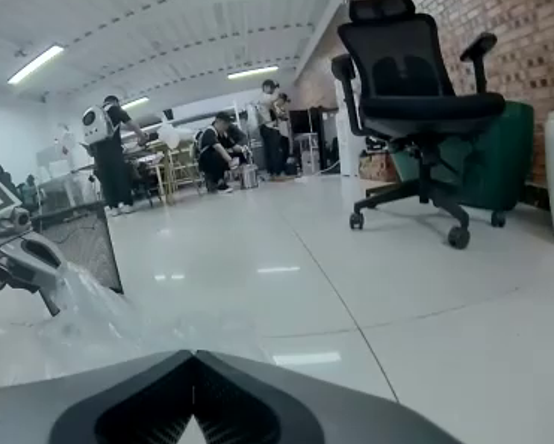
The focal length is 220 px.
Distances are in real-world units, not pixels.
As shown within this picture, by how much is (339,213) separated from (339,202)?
30.0 centimetres

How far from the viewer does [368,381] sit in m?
0.273

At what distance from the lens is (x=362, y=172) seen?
272.3cm

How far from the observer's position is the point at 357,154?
118.85 inches

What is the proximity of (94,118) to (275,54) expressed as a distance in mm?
4618

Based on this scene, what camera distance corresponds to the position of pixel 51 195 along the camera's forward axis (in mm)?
2842

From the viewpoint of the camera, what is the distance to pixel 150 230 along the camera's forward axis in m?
1.248

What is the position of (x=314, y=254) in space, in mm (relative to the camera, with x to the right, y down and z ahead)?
(116, 98, 710)

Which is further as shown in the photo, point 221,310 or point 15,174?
point 15,174

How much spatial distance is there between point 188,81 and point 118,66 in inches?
76.35

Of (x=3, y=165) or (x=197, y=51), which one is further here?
(x=197, y=51)

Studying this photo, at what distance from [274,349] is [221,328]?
0.359ft

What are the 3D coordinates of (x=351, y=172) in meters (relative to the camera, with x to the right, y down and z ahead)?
(0.985, -0.639, 3.071)

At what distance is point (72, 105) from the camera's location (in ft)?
12.080

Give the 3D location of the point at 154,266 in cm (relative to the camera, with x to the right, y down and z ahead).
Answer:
(-41.7, 15.4, 68.9)

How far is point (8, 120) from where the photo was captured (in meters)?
2.011

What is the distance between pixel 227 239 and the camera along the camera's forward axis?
0.932 m

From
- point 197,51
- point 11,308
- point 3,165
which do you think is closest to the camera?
point 11,308

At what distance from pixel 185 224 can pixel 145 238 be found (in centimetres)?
27.4

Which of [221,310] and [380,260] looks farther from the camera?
[380,260]

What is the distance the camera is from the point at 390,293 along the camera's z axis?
1.574 ft

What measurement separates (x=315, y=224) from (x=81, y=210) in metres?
0.889

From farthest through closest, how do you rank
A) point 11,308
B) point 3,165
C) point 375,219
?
point 3,165 > point 375,219 > point 11,308
